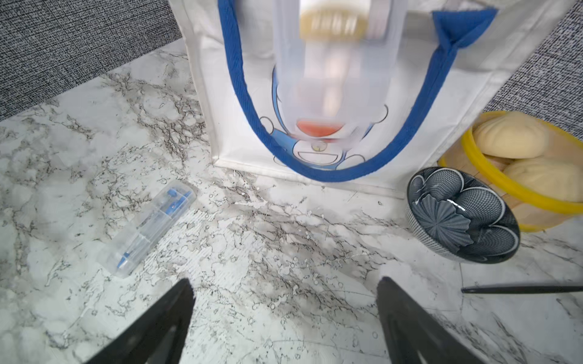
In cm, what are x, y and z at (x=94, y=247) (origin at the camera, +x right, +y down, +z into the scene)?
(-24.5, 8.6, 26.3)

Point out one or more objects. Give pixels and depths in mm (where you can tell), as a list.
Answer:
- marble table (284,236): 275 mm
- dark bowl (461,217): 270 mm
- blurred case (327,79)
- black stick (520,288): 242 mm
- bag (227,126): 280 mm
- cartoon cat (315,154): 266 mm

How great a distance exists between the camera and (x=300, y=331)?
0.717ft

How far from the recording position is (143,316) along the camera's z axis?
7.3 centimetres

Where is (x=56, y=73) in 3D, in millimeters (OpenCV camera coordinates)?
(-524, -221, 468)

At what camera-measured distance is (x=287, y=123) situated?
240 millimetres

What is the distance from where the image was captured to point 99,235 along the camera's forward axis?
0.894 feet

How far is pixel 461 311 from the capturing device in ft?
0.758

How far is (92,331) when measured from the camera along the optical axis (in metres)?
0.215

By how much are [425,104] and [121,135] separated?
461 mm

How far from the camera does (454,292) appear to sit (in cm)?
24.1

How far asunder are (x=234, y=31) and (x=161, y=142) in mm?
285

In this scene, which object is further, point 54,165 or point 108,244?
point 54,165

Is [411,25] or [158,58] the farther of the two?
[158,58]

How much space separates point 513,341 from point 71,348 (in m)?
0.458

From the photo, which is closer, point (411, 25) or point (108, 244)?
point (411, 25)

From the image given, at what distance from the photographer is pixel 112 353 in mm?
60

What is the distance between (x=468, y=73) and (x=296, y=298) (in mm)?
274
